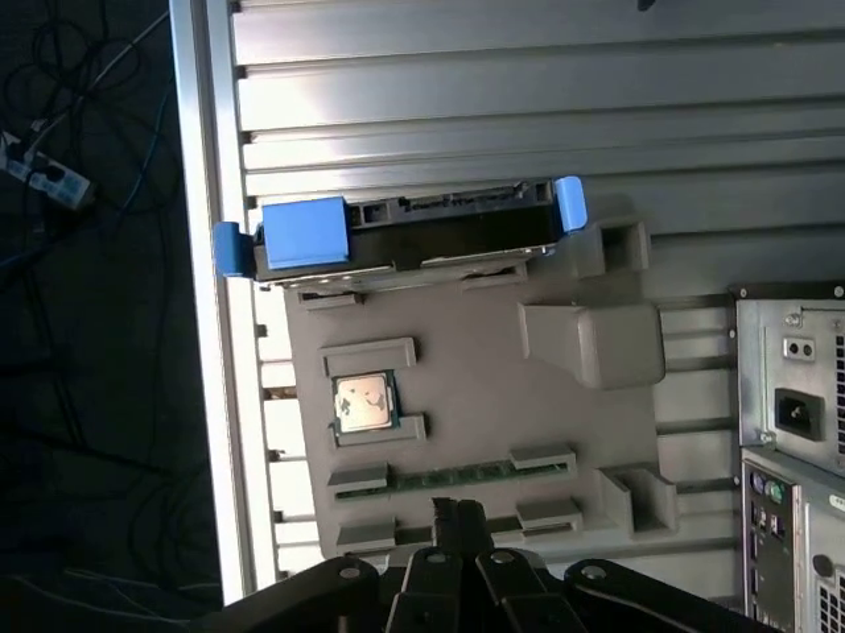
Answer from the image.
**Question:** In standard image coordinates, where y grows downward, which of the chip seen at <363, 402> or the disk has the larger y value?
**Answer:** The chip

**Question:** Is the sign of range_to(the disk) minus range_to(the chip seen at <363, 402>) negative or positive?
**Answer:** Negative

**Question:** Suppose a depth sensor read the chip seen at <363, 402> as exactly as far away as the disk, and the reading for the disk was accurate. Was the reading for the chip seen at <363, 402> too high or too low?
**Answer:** Too low

